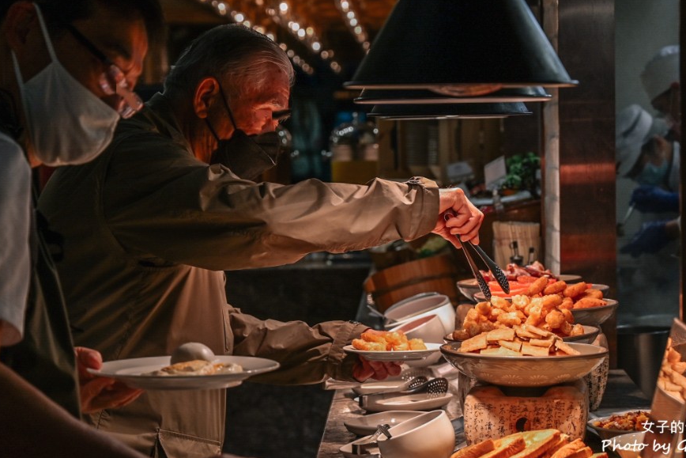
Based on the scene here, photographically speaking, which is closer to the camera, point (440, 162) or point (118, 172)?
point (118, 172)

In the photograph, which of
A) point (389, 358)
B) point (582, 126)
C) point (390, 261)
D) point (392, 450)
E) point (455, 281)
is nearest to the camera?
point (392, 450)

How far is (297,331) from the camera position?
3106 mm

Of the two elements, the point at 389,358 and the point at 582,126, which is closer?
the point at 389,358

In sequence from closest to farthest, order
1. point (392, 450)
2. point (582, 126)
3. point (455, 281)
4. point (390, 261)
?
1. point (392, 450)
2. point (582, 126)
3. point (455, 281)
4. point (390, 261)

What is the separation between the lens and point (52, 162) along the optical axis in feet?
5.80

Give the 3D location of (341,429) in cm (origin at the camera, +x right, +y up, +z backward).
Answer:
(0, -55, -287)

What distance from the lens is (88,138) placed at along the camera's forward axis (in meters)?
1.74

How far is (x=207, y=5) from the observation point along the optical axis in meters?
13.4

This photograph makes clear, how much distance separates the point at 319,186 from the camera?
251 cm

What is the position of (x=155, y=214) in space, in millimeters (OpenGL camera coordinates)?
(-432, 33, -2434)

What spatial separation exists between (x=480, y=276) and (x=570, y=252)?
125 cm

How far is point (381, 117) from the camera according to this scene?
296cm

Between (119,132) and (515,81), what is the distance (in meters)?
1.15

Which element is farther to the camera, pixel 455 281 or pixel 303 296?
pixel 303 296

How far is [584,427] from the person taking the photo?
2.50 m

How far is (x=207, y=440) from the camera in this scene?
2733mm

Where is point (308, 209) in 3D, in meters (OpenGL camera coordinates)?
(-0.08, 0.05, -2.46)

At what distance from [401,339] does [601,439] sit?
25.0 inches

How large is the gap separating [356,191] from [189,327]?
0.61 m

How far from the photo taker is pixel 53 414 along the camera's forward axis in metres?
1.37

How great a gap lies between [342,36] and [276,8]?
9242mm

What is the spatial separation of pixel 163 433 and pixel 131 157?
0.69 metres
